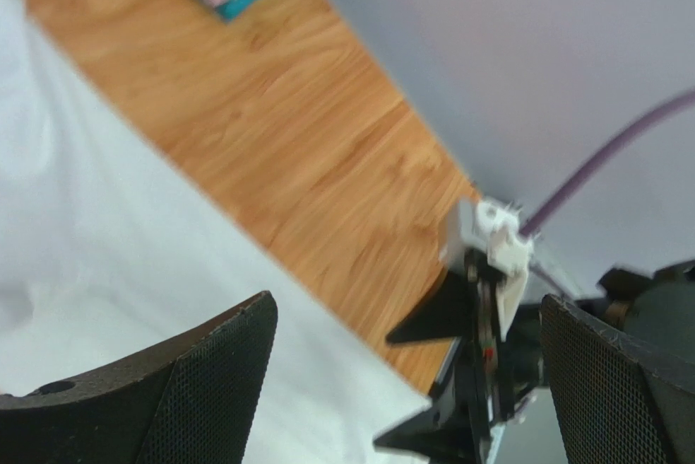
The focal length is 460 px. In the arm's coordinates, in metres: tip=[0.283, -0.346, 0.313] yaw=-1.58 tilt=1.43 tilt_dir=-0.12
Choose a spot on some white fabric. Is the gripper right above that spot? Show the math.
White fabric: at (99, 257)
Spot straight below the gripper: (158, 416)
Offset right in the picture: about -0.074 m
Offset up in the picture: about 0.109 m
Picture right, in the arm's axes = (cos(yaw), sin(yaw)) = (cos(-1.58), sin(-1.58)) = (-0.009, -1.000)
Picture up, in the arm's axes = (-sin(yaw), cos(yaw)) = (1.000, -0.009)
Move = offset right * picture right + offset up * picture up = -0.074 * (-0.009, -1.000) + 0.109 * (1.000, -0.009) = (0.110, 0.073) m
Target = tip + move = (0.283, -0.346) + (0.110, 0.073) = (0.393, -0.273) m
Length of the move = sqrt(0.110^2 + 0.073^2) = 0.132 m
Lined up (within 0.02 m)? 0.132 >= 0.02, so no
